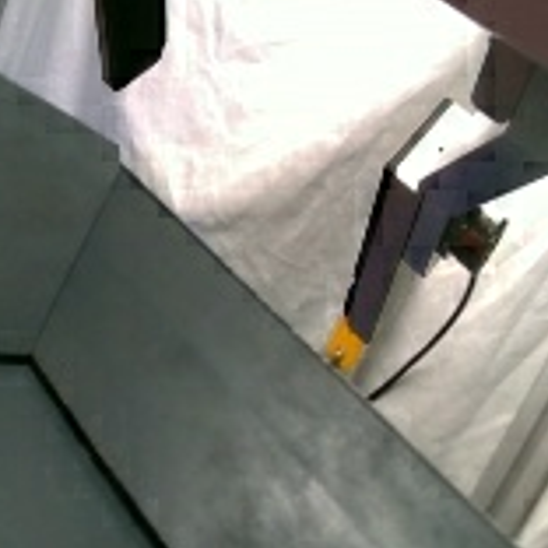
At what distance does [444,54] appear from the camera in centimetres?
60.9

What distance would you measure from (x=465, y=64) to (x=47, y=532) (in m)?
0.518

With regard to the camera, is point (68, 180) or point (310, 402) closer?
point (310, 402)

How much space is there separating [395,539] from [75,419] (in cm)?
27.7

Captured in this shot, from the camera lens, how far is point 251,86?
0.694 m

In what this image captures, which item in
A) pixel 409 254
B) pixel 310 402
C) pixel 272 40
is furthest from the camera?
pixel 272 40

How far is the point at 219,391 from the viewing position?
49.9 cm

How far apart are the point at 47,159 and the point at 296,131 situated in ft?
0.928

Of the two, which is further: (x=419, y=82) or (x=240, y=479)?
(x=419, y=82)

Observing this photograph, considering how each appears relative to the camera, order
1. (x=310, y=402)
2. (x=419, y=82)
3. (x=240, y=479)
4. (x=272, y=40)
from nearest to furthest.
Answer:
(x=240, y=479), (x=310, y=402), (x=419, y=82), (x=272, y=40)

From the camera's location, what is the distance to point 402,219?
145mm

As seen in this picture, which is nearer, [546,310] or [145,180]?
[546,310]

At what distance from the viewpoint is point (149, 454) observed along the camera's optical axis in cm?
45.7

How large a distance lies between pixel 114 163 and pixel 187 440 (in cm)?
29.5

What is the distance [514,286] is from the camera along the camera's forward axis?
569 millimetres

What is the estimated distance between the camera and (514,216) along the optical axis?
22.72 inches

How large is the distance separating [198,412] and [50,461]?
0.426ft

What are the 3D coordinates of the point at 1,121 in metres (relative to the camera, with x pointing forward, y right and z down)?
(0.494, -0.258, -0.109)

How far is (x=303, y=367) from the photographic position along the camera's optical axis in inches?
20.66

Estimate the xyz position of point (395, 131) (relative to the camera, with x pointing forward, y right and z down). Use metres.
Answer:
(0.608, 0.128, -0.114)

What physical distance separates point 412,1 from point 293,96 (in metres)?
0.152

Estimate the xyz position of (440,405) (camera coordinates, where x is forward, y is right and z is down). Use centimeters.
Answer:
(58.2, 16.7, 10.0)

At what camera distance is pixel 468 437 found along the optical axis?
57.1 cm
